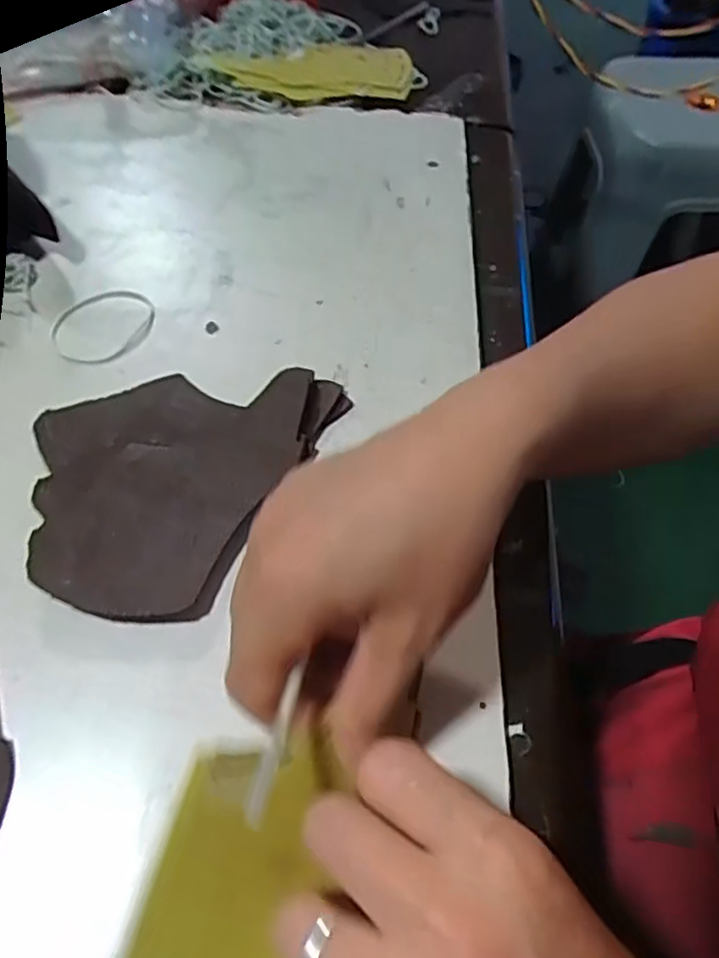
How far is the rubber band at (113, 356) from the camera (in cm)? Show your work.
Endpoints: (56, 350), (154, 305)
Physical size ≈ 6.1 cm
Apparent size = sqrt((154 - 56)^2 + (350 - 305)^2) = 108 px
Focal length ≈ 660 px
Distance from the camera = focal length * physical size / apparent size = 660 * 6.1 / 108 = 37.3 cm
